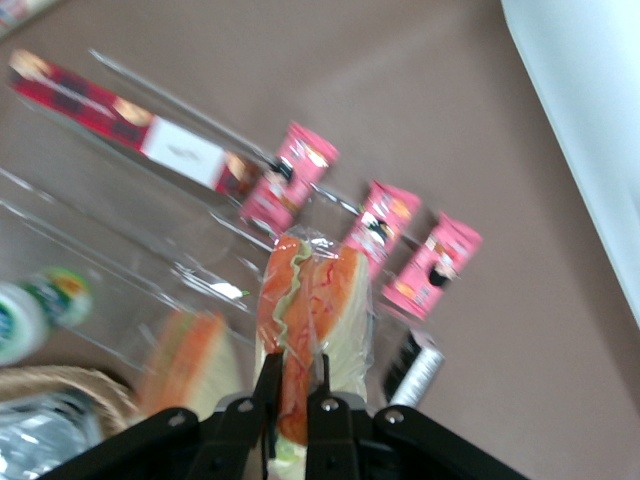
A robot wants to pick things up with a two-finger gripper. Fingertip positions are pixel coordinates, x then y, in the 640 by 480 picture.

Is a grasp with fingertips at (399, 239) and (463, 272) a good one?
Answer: Yes

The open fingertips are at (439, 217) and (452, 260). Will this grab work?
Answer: No

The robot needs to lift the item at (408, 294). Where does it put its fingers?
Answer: [[394, 252], [451, 282]]

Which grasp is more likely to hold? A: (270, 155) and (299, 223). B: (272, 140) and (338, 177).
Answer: B

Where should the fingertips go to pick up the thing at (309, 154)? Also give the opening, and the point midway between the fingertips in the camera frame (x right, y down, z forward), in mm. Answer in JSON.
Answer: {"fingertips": [[272, 140], [329, 188]], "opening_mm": 87, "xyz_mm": [-28, -89, 453]}

